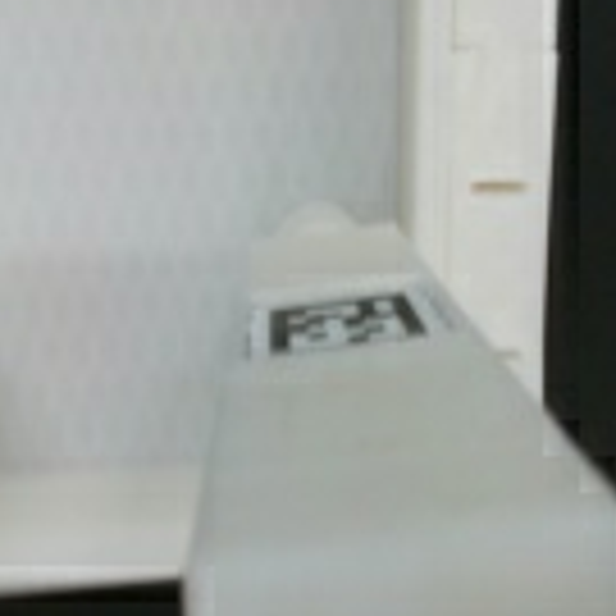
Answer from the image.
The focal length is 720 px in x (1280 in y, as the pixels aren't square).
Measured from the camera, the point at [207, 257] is 17.6 cm away.
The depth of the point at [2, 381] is 17.7 cm.
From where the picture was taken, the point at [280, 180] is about 17.5 cm away.
